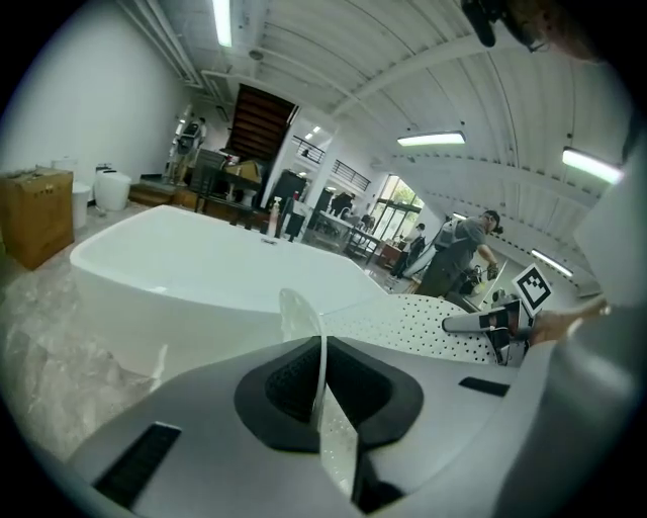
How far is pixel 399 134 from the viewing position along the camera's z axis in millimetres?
2414

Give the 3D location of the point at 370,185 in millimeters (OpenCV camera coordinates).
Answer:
(1806, -2810, 5427)

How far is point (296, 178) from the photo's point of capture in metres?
3.183

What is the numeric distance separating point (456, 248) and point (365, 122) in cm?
311.6

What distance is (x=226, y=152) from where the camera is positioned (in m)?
2.888

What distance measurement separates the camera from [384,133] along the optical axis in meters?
2.636

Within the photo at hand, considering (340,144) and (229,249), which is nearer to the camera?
(229,249)

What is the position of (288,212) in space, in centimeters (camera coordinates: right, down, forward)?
(-65.0, -85.9, 276.9)

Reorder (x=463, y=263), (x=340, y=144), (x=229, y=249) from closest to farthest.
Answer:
(x=229, y=249), (x=463, y=263), (x=340, y=144)

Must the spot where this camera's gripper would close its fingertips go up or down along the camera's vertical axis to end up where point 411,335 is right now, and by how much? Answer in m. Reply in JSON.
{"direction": "down", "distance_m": 0.059}

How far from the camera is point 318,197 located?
3289mm

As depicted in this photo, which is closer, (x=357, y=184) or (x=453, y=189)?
(x=453, y=189)

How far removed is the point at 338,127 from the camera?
2.757m

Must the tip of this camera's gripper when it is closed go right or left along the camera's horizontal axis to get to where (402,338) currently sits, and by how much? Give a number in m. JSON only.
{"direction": "right", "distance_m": 0.109}

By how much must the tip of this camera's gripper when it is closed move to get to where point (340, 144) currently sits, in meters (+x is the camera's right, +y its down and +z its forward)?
(0.365, -2.605, 2.829)

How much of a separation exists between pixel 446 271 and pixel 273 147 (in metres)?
4.981

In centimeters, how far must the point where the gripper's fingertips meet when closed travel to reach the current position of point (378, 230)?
595.2

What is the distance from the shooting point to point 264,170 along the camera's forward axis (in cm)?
343.9

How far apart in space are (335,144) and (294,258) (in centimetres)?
324.8

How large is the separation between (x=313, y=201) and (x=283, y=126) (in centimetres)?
225.7

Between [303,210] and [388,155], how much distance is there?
2814 mm

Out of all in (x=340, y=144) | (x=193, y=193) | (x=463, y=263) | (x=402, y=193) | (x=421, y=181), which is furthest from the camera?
(x=402, y=193)

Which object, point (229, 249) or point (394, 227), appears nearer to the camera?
point (229, 249)

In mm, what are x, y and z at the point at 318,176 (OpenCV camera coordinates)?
(-96, -1792, 3104)

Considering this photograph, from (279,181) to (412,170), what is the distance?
358.8 cm

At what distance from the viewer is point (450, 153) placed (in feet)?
6.729

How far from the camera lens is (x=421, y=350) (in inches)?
6.89
